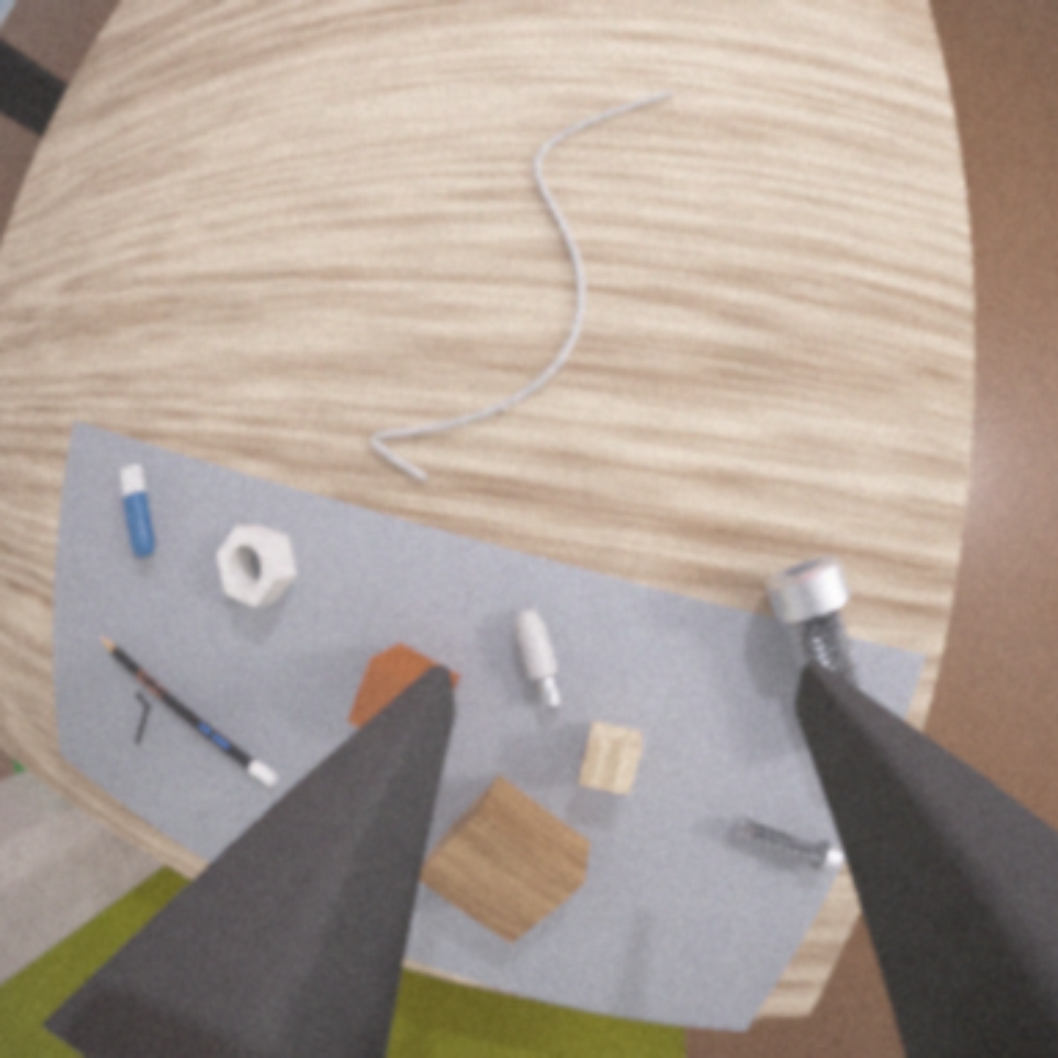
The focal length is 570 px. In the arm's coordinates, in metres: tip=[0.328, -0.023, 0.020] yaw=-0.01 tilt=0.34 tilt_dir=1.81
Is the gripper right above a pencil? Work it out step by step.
Pencil: at (191, 717)
Where the gripper would land: (632, 614)
Gap right in the image ≈ -0.230 m
Gap up in the image ≈ -0.069 m
Image right, in the arm's axes = (cos(yaw), sin(yaw)) = (cos(-0.01), sin(-0.01)) = (1.000, -0.010)
Image up, in the arm's axes = (-sin(yaw), cos(yaw)) = (0.010, 1.000)
Move = gap right * image right + gap up * image up = -0.230 * (1.000, -0.010) + (-0.069) * (0.010, 1.000) = (-0.231, -0.067) m
Target = tip + move = (0.328, -0.023) + (-0.231, -0.067) = (0.097, -0.090) m
Distance to move = sqrt((-0.231)^2 + (-0.067)^2) = 0.241 m
Lined up (within 0.02 m)? 0.241 >= 0.02, so no
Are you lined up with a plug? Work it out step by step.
Plug: at (538, 657)
Where the gripper would land: (632, 614)
Gap right in the image ≈ -0.036 m
Gap up in the image ≈ -0.016 m
Image right, in the arm's axes = (cos(yaw), sin(yaw)) = (cos(-0.01), sin(-0.01)) = (1.000, -0.010)
Image up, in the arm's axes = (-sin(yaw), cos(yaw)) = (0.010, 1.000)
Move = gap right * image right + gap up * image up = -0.036 * (1.000, -0.010) + (-0.016) * (0.010, 1.000) = (-0.036, -0.016) m
Target = tip + move = (0.328, -0.023) + (-0.036, -0.016) = (0.292, -0.039) m
Distance to move = sqrt((-0.036)^2 + (-0.016)^2) = 0.039 m
Lined up (within 0.02 m)? 0.039 >= 0.02, so no
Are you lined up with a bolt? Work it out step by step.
Bolt: at (811, 610)
Where the gripper would land: (632, 614)
Gap right in the image ≈ 0.065 m
Gap up in the image ≈ 0.007 m
Image right, in the arm's axes = (cos(yaw), sin(yaw)) = (cos(-0.01), sin(-0.01)) = (1.000, -0.010)
Image up, in the arm's axes = (-sin(yaw), cos(yaw)) = (0.010, 1.000)
Move = gap right * image right + gap up * image up = 0.065 * (1.000, -0.010) + 0.007 * (0.010, 1.000) = (0.065, 0.006) m
Target = tip + move = (0.328, -0.023) + (0.065, 0.006) = (0.393, -0.017) m
Distance to move = sqrt(0.065^2 + 0.006^2) = 0.065 m
Lined up (within 0.02 m)? 0.065 >= 0.02, so no
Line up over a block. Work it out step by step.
Block: at (610, 759)
Where the gripper would land: (632, 614)
Gap right in the image ≈ -0.006 m
Gap up in the image ≈ -0.054 m
Image right, in the arm's axes = (cos(yaw), sin(yaw)) = (cos(-0.01), sin(-0.01)) = (1.000, -0.010)
Image up, in the arm's axes = (-sin(yaw), cos(yaw)) = (0.010, 1.000)
Move = gap right * image right + gap up * image up = -0.006 * (1.000, -0.010) + (-0.054) * (0.010, 1.000) = (-0.007, -0.054) m
Target = tip + move = (0.328, -0.023) + (-0.007, -0.054) = (0.321, -0.077) m
Distance to move = sqrt((-0.007)^2 + (-0.054)^2) = 0.054 m
Already lined up (within 0.02 m)? 0.054 >= 0.02, so no
